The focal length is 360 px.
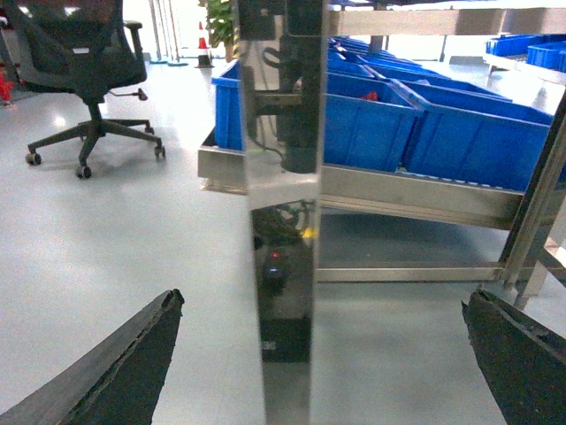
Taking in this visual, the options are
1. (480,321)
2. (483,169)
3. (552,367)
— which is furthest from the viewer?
(483,169)

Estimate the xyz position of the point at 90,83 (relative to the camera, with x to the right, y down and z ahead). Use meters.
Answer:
(-0.847, -0.581, 1.495)

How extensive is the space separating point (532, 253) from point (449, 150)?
1.003 feet

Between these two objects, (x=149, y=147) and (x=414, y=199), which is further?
(x=149, y=147)

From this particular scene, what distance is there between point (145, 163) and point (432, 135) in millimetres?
1396

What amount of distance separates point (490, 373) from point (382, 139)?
2.627 feet

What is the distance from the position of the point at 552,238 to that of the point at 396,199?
1.122 ft

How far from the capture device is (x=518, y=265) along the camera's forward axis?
0.87 meters

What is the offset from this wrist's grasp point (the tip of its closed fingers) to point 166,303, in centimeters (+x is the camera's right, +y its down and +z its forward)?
(-4.2, -0.1, -0.7)

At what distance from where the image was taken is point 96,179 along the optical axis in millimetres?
1583

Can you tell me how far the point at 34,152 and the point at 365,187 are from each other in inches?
67.13

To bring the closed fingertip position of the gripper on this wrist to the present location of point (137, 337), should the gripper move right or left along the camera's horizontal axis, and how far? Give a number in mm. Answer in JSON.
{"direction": "left", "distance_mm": 43}

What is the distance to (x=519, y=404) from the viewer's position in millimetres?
80

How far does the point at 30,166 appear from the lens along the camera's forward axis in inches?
66.96

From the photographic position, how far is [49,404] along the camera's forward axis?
0.06 meters

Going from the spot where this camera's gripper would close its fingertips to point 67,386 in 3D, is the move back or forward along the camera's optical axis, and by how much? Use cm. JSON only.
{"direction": "back", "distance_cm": 3.4}

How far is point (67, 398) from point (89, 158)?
2.04 metres

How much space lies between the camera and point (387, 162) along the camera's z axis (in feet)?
2.85

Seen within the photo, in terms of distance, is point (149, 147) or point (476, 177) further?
point (149, 147)

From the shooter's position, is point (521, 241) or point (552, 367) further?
point (521, 241)

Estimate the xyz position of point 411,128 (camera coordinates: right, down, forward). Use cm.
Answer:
(29.7, -22.2, 85.9)

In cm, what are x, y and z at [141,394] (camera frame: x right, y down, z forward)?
(-3.4, 4.1, 8.2)

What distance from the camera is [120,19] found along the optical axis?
154.9 cm

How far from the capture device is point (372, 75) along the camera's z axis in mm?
1238

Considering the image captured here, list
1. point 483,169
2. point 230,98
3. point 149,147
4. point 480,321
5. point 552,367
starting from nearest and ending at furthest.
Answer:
point 552,367 → point 480,321 → point 230,98 → point 483,169 → point 149,147

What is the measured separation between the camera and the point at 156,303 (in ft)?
0.30

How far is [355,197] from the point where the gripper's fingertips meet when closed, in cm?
78.1
